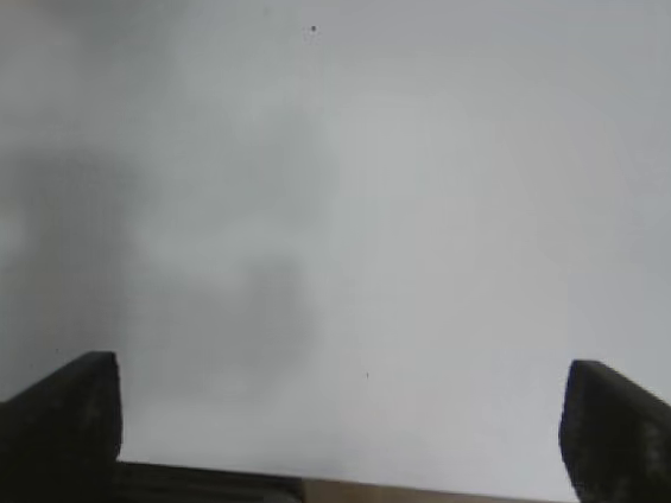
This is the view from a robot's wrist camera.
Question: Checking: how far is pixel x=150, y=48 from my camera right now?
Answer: 36.0 centimeters

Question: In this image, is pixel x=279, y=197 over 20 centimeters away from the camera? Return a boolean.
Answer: true

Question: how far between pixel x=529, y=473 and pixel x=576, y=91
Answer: 22.2 centimeters

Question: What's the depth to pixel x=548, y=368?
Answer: 33.6 centimeters

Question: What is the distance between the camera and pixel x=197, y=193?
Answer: 34.6 centimeters

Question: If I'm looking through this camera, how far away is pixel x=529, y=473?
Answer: 32.4 centimeters

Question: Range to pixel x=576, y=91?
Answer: 36.7 centimeters

